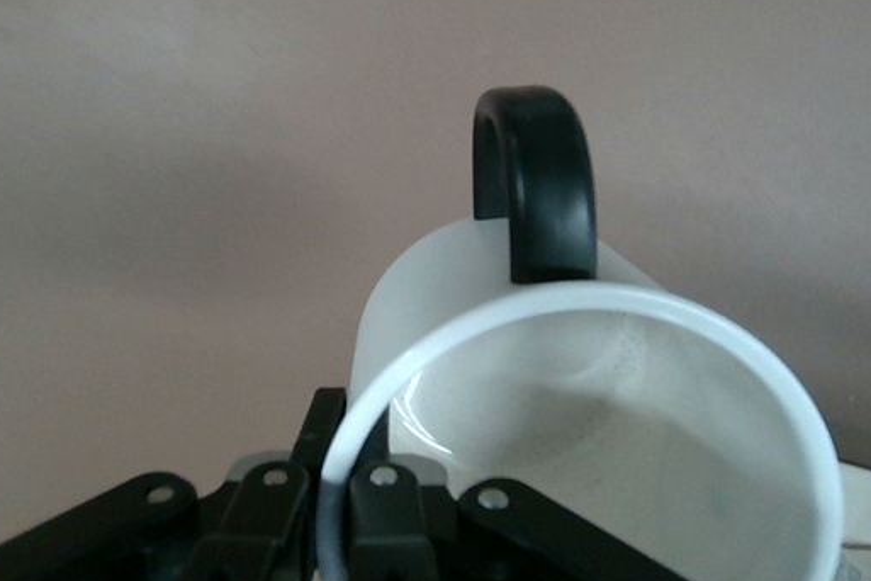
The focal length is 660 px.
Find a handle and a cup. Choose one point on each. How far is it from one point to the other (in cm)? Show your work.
Handle: pixel (532, 163), depth ~ 11.8 cm
Cup: pixel (528, 359), depth ~ 18.0 cm
Gap in the image plane ~ 5.2 cm
Depth gap = 18.0 - 11.8 = 6.2 cm
Straight-line distance = sqrt(gap in the image plane**2 + depth gap**2) = sqrt(5.2**2 + 6.2**2) = 8.1 cm
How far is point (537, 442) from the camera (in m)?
0.186
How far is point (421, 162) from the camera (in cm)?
43.2
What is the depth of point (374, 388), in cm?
11.5
